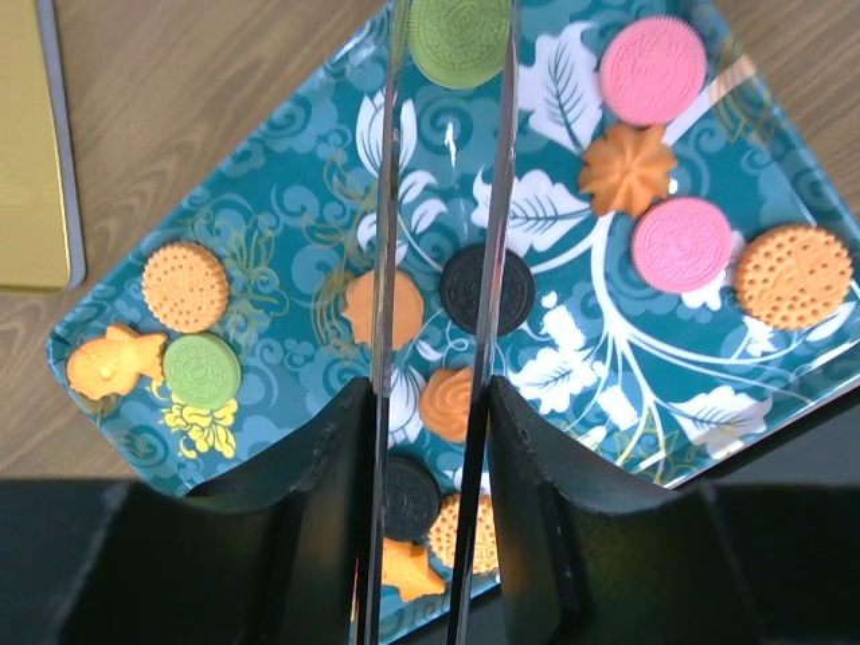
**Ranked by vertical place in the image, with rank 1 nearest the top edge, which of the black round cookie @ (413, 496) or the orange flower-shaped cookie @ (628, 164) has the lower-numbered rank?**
The orange flower-shaped cookie.

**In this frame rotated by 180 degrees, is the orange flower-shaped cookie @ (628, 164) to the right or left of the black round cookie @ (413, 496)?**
Left.

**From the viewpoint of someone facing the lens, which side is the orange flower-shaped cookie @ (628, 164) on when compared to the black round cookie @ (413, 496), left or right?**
Left.

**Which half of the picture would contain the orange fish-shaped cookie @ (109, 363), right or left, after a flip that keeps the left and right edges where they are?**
Left.

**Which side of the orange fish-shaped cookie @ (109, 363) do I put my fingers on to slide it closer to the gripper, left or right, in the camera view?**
Left.

